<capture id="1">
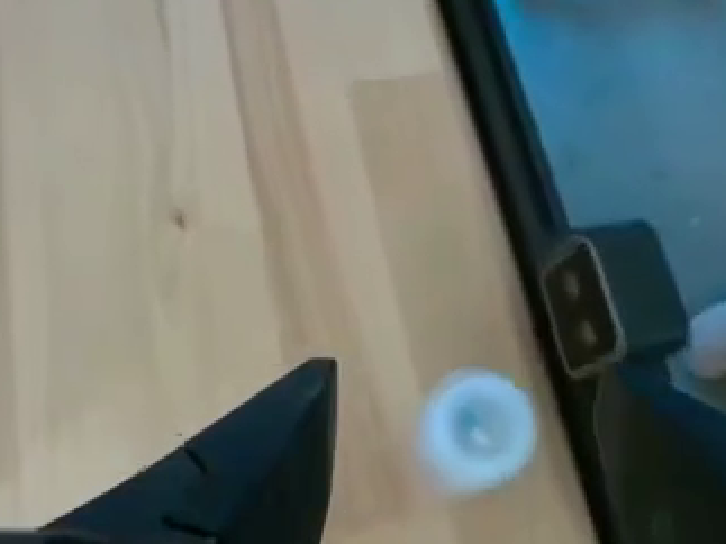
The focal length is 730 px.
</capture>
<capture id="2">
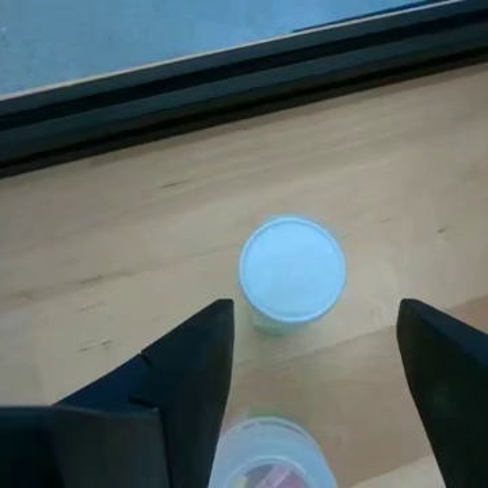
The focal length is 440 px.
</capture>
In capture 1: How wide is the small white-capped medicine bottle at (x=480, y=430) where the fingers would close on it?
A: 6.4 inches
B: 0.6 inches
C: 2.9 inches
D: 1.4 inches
D
